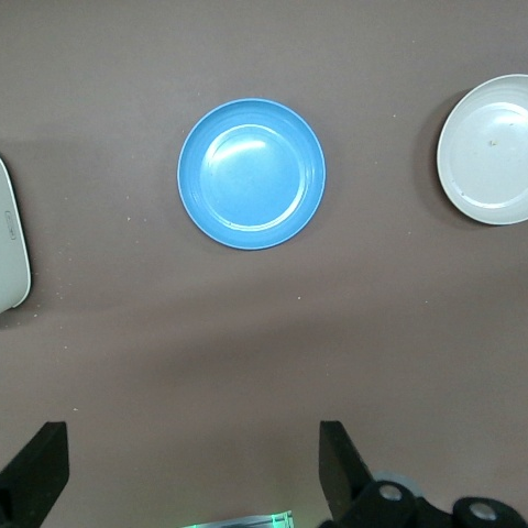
Input: Does the blue plate measure less than 0.43 meters from side to side? Yes or no?
Output: Yes
Input: depth from camera for the blue plate
(in m)
Output: 0.585 meters
